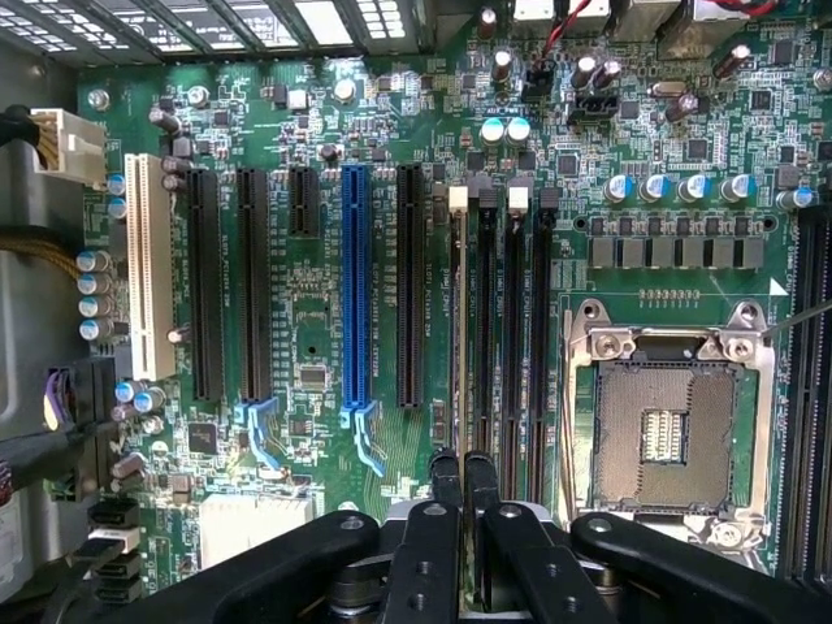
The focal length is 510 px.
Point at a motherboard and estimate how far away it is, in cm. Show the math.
Location: (380, 260)
Endpoints: (87, 308), (796, 287)
Size in pixels = sqrt((796 - 87)^2 + (308 - 287)^2) = 709 px
True size: about 27.1 cm
Distance from the camera = focal length * true size / size in pixels = 510 * 27.1 / 709 = 19.5 cm
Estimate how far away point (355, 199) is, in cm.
19.2
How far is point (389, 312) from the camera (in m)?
0.199
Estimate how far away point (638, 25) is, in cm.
17.1
